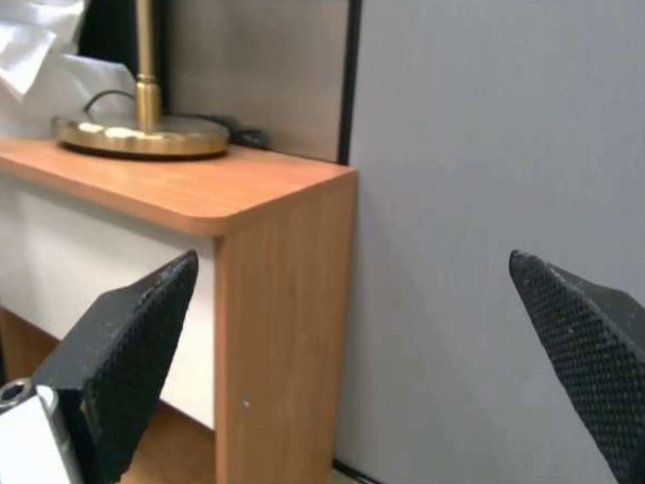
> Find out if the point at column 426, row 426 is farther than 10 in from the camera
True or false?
true
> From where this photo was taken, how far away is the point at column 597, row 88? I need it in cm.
39.1 cm
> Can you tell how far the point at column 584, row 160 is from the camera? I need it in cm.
40.6 cm
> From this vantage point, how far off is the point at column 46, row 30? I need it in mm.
461 mm
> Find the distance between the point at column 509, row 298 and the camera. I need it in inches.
18.2 in
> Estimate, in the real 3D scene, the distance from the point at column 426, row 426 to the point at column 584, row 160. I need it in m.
0.338 m
